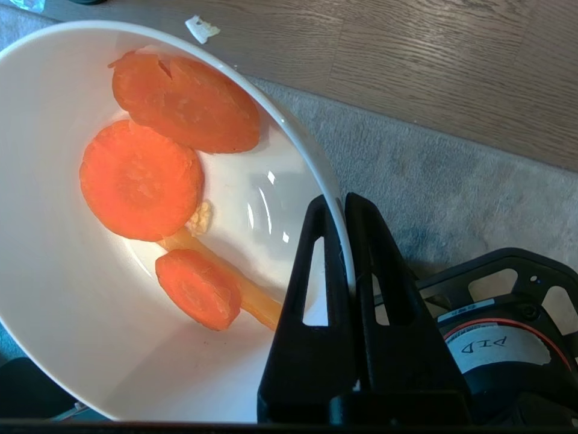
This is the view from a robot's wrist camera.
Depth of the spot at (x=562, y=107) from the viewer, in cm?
62.9 cm
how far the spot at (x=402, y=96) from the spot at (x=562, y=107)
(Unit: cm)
26.9 cm
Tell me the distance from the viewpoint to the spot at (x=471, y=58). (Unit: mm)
645 mm
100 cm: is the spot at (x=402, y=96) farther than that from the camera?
No
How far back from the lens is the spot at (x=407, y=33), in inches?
26.0 in
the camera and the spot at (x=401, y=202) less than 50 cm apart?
No
